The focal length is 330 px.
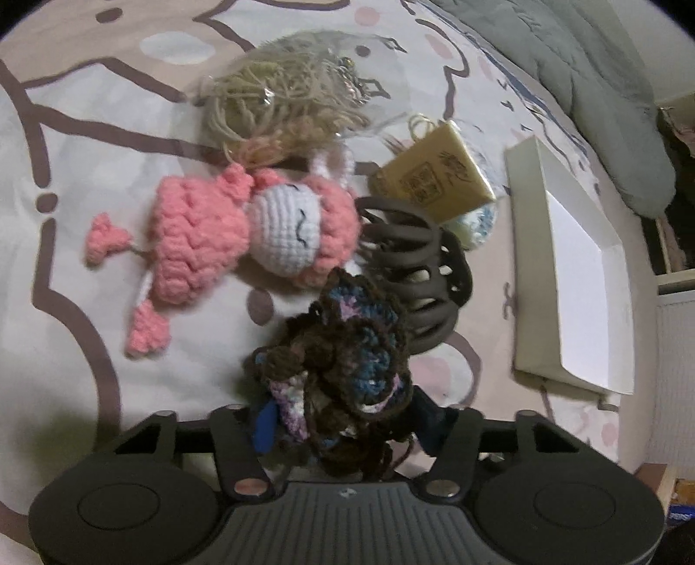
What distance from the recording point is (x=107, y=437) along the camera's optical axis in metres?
0.113

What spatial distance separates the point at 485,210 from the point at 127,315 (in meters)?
0.260

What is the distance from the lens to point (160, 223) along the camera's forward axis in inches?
4.28

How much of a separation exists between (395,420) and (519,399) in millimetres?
209

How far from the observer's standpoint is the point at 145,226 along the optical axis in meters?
0.139

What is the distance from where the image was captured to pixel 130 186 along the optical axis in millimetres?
136

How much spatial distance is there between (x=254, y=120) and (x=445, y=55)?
328mm

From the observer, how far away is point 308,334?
0.405ft

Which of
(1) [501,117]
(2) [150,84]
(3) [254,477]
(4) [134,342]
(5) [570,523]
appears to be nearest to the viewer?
(5) [570,523]

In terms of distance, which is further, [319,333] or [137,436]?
[319,333]

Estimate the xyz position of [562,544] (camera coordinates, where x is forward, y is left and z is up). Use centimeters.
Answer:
(3.7, -3.8, -4.0)

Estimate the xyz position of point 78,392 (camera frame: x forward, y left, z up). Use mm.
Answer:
(111, 126, -35)

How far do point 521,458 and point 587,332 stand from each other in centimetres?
43.2

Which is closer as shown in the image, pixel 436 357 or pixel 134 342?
pixel 134 342

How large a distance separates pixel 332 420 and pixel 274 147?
0.139m

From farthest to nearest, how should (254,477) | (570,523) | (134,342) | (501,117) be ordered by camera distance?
(501,117) > (134,342) > (254,477) > (570,523)

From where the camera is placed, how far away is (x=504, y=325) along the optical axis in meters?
0.268

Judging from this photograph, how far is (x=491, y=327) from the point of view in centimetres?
25.8

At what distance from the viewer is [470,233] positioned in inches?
9.36

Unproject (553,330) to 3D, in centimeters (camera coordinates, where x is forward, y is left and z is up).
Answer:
(23.5, -17.5, -1.2)

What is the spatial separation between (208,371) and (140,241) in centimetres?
7.5

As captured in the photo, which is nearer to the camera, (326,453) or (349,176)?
(326,453)

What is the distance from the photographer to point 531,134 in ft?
1.243
